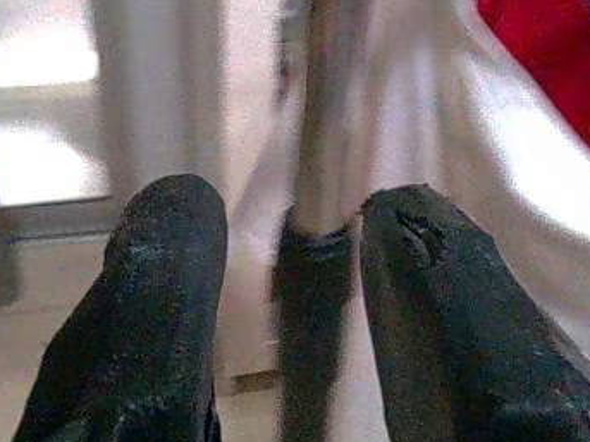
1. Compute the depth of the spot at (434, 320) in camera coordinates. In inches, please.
Around 2.8 inches.
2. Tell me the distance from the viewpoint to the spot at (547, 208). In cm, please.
Around 26.7 centimeters.
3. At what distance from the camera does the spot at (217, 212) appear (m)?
Around 0.094 meters.
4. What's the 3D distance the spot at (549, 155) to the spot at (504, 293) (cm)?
Around 21.2 centimeters.
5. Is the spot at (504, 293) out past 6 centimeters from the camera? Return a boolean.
True
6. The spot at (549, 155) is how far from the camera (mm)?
Around 269 millimeters.
